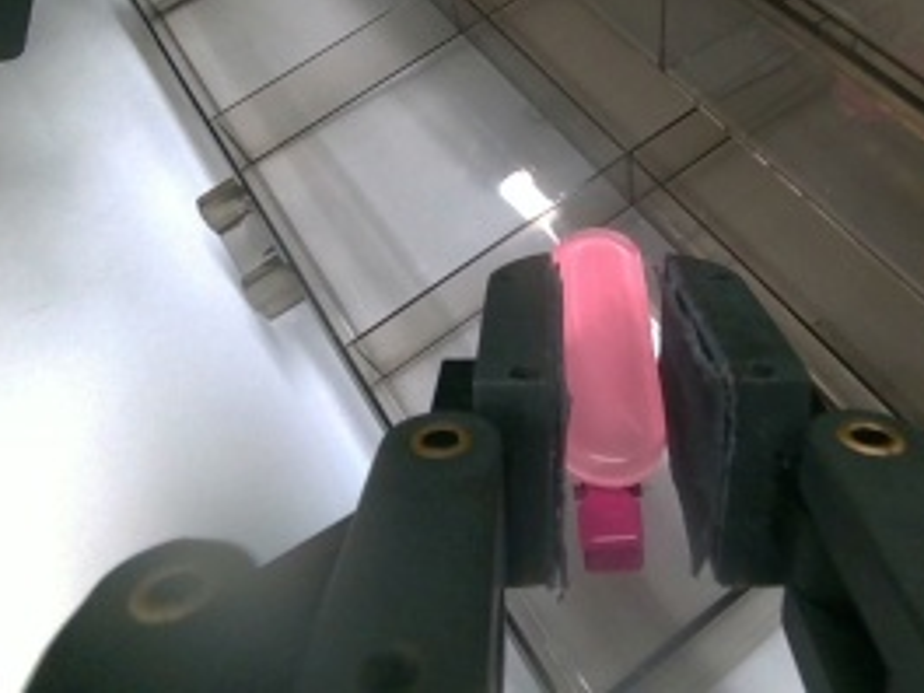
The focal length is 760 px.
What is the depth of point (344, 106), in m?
0.194
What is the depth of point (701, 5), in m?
0.114
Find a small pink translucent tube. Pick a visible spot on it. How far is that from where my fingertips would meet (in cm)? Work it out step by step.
Where the fingertips would meet: at (601, 316), depth ≈ 11.2 cm
Small pink translucent tube: at (617, 421), depth ≈ 8.7 cm
Forward = object depth - fingertip depth = 8.7 - 11.2 = -2.5 cm
Right of the fingertips ≈ 0.0 cm
Down from the fingertips ≈ 1.1 cm
Straight-line distance = √(forward² + right² + down²) = √((-2.5)² + 0.0² + 1.1²) = 2.7 cm
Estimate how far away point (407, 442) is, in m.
0.068
